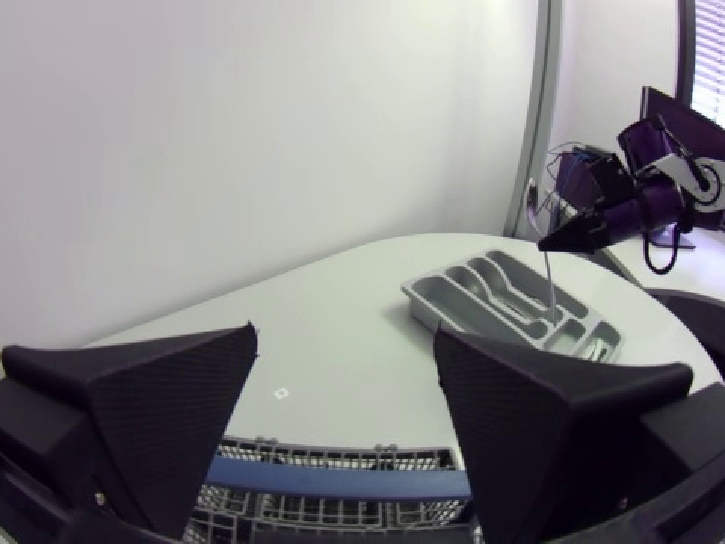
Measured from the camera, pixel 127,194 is 435 millimeters away.
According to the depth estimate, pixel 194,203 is 525 millimeters from the camera.
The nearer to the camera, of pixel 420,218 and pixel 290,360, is pixel 290,360.
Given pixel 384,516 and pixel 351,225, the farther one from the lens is pixel 351,225.
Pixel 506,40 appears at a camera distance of 877 millimeters.
